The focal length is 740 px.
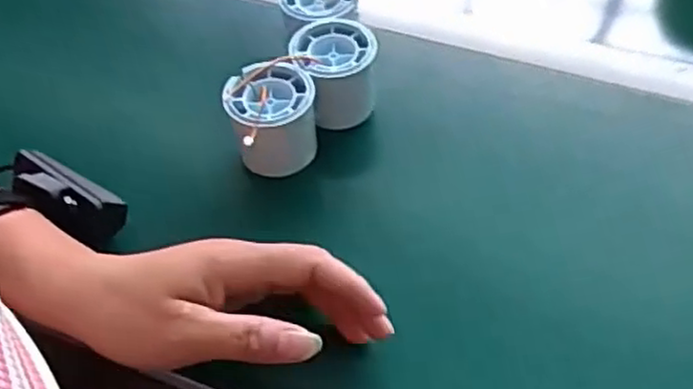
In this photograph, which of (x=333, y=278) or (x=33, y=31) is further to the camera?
(x=33, y=31)

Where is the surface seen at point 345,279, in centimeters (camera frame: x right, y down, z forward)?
(-0.1, 4.2, 36.1)

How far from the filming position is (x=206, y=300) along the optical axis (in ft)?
1.131

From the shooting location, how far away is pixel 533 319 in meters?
0.612

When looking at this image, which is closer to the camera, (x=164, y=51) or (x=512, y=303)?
(x=512, y=303)

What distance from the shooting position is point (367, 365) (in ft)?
1.275

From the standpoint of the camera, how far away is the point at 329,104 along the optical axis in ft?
1.572

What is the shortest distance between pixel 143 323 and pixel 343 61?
8.40 inches

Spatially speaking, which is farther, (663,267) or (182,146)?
(182,146)

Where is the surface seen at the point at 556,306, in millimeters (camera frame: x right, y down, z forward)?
(170, 91, 600)

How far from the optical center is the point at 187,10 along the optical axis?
649mm

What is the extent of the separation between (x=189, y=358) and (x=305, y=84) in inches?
7.47

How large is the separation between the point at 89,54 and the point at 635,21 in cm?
110.1

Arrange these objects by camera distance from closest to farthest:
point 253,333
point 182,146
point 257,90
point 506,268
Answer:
point 253,333 → point 257,90 → point 506,268 → point 182,146

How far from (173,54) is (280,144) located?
29.5 centimetres

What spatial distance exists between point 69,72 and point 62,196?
369 mm

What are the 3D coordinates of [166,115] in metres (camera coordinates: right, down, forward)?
(-0.182, -0.079, 0.749)

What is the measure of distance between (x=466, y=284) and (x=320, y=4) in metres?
0.268

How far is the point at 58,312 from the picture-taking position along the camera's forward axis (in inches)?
14.28

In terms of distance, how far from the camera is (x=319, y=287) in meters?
0.366

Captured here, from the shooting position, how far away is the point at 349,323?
0.381m

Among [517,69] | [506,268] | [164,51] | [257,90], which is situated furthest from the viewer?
[164,51]

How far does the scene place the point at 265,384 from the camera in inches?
15.10
